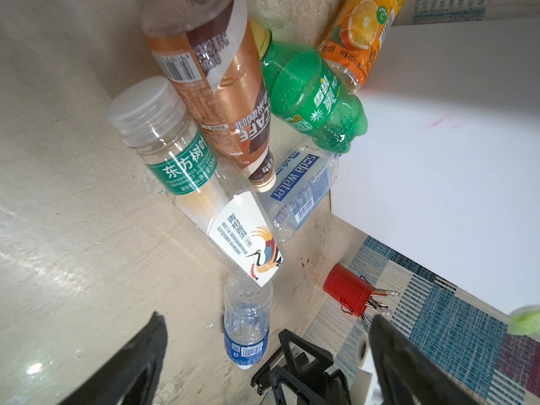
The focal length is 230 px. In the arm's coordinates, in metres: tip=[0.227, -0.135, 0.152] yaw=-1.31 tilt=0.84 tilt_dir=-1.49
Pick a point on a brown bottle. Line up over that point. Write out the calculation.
Brown bottle: pixel (198, 34)
Going straight down, the gripper lands at: (128, 194)
Offset right in the image ≈ 0.037 m
Offset up in the image ≈ 0.094 m
Image right, in the arm's axes = (cos(yaw), sin(yaw)) = (cos(-1.31), sin(-1.31)) = (0.258, -0.966)
Image up, in the arm's axes = (-sin(yaw), cos(yaw)) = (0.966, 0.258)
Move = offset right × image right + offset up × image up = 0.037 × (0.258, -0.966) + 0.094 × (0.966, 0.258) = (0.100, -0.011) m
Target = tip + move = (0.227, -0.135) + (0.100, -0.011) = (0.327, -0.146) m
Length of the move = √(0.100² + (-0.011)²) = 0.101 m
Lined up before the move (within 0.02 m)? 0.101 ≥ 0.02, so no
